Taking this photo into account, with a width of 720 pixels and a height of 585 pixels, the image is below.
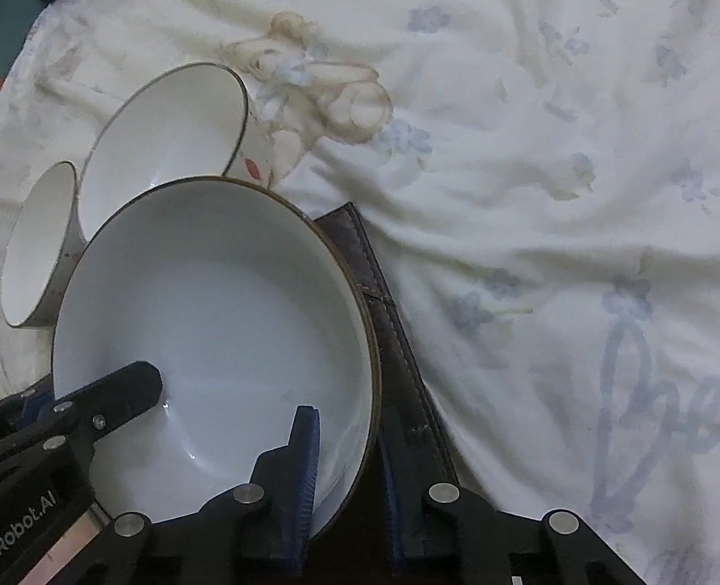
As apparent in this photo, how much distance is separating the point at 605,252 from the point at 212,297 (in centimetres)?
14.3

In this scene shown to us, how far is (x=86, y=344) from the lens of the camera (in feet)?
0.378

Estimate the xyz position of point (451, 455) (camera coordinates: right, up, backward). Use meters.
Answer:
(0.036, -0.063, -0.142)

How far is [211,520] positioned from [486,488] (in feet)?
0.352

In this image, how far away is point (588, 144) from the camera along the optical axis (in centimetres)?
13.7

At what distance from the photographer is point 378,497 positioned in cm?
14.4

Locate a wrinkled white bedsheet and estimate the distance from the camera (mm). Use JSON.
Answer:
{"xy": [616, 181], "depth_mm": 130}

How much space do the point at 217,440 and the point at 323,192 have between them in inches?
4.79

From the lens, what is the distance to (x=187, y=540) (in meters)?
0.057

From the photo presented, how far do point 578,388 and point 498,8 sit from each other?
0.195m

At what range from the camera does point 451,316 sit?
0.487 feet

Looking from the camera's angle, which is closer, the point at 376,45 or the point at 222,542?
the point at 222,542

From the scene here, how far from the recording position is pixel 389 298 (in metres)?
0.164

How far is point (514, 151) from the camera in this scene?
0.148 m

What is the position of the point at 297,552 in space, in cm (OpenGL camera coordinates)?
(-1.1, -4.7, -5.9)

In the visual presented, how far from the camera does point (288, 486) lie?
7.6cm

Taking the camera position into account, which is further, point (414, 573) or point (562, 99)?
point (562, 99)

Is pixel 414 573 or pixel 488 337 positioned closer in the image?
pixel 414 573
